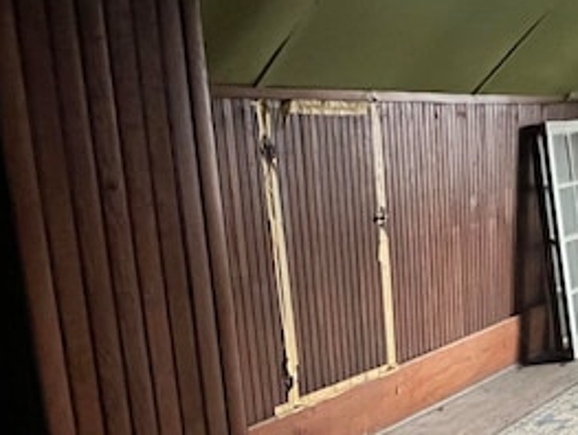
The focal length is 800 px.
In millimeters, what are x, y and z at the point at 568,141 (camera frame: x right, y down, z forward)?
(1596, -446, 4501)

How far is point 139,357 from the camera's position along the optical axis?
7.03ft

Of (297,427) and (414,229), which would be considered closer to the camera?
(297,427)

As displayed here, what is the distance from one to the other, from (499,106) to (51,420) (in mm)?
2911

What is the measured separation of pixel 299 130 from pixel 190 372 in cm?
116

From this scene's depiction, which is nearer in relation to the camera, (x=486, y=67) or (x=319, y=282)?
(x=319, y=282)

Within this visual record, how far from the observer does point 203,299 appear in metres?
2.27

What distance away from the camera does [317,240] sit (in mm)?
3136

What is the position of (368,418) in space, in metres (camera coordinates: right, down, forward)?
(0.32, 0.84, 3.29)

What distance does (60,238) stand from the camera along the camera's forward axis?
2.01 m

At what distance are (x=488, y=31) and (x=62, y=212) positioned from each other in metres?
2.14

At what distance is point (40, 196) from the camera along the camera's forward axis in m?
1.99

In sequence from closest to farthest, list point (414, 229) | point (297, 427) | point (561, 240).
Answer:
point (297, 427), point (414, 229), point (561, 240)

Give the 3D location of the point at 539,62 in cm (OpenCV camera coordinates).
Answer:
(126, -78, 403)

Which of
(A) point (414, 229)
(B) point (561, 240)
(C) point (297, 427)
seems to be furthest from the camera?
(B) point (561, 240)

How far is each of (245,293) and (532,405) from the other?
1.53m

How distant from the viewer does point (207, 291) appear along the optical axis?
228 cm

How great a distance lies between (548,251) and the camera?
430 cm

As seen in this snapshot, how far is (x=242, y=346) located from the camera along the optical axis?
2856 millimetres

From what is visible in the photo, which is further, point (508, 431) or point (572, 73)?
point (572, 73)

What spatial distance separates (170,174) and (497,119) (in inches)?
94.1

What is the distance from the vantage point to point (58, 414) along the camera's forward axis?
1.99 m

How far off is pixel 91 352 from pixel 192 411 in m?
0.35
